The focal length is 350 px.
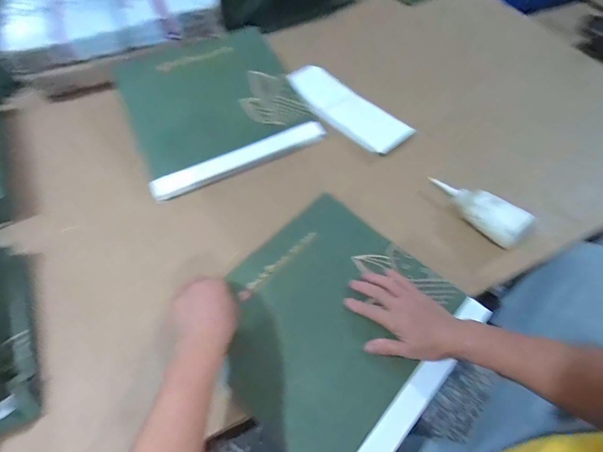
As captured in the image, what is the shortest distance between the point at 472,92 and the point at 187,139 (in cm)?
54.8

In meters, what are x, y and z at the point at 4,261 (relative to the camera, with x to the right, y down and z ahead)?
(-0.437, 0.053, 0.528)

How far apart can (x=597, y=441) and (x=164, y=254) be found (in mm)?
568

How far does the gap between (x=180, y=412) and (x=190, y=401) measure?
0.042 feet

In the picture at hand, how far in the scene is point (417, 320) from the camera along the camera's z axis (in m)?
0.465

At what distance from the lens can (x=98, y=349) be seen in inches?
20.90

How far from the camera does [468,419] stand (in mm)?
1003

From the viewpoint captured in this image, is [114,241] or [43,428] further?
[114,241]

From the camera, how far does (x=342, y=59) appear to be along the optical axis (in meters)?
0.810

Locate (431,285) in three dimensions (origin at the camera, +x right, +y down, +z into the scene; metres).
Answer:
(0.196, 0.089, 0.526)

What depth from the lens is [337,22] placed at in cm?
74.7

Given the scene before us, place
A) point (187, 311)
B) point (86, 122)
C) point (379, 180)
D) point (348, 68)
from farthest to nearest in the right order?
point (348, 68) > point (86, 122) > point (379, 180) > point (187, 311)

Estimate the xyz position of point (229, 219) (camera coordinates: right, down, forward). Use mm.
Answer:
(-124, -11, 613)

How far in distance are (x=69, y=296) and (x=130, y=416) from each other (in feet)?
0.674

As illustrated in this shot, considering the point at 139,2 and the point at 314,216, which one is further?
the point at 139,2

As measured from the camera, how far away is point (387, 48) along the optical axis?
2.185 feet

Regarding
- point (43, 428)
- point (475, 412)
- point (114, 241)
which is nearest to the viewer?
point (43, 428)

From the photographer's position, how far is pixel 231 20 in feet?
2.719

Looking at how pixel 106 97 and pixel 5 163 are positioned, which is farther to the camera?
pixel 106 97

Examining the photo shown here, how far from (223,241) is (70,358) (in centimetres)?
27.8

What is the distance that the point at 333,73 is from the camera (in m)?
0.867

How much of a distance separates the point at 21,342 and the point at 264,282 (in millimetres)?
340

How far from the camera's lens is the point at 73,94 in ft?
2.475
